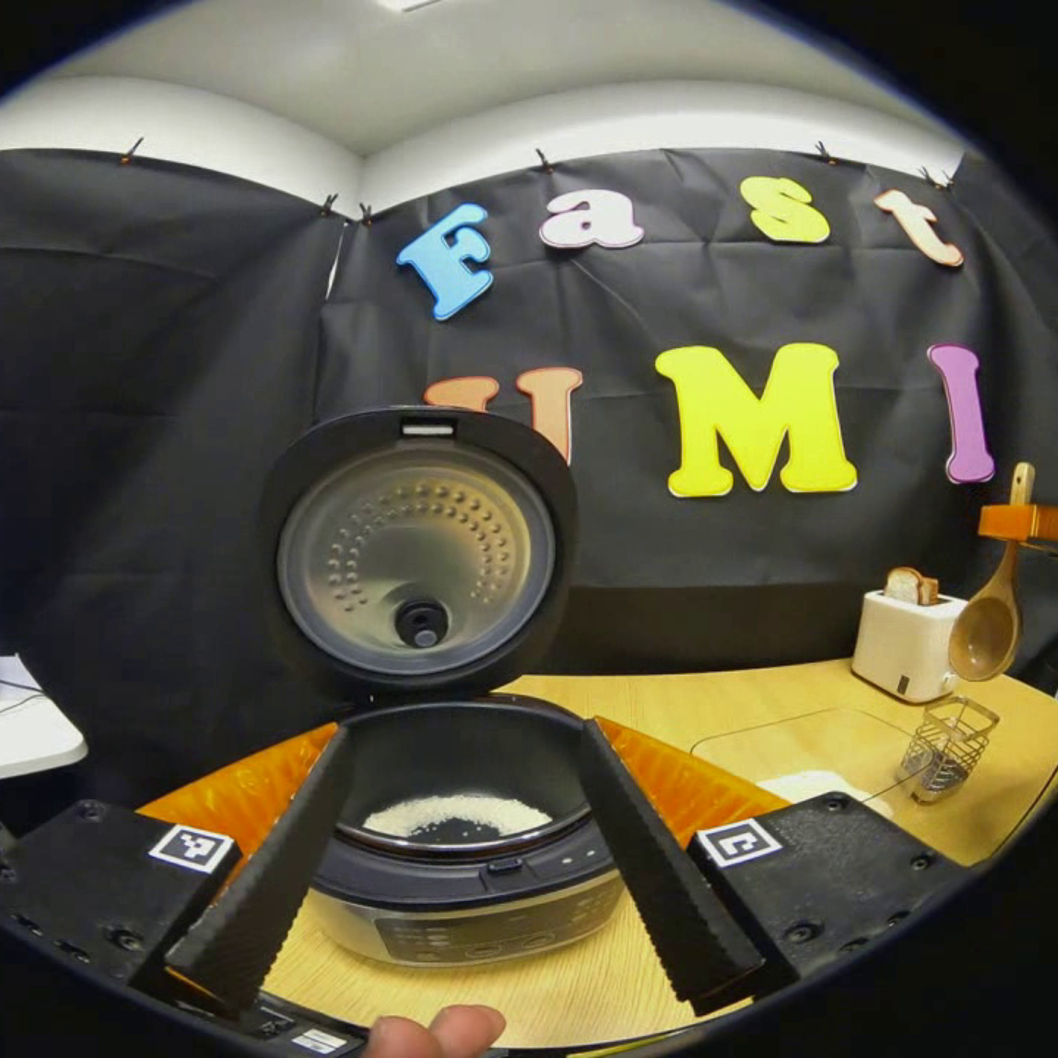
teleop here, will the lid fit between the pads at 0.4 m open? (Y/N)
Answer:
Y
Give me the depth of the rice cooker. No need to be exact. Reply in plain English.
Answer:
In camera coordinates, the rice cooker has a depth of 0.16 m.
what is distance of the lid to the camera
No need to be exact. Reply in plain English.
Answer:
The distance from the camera to the lid is 0.31 m.
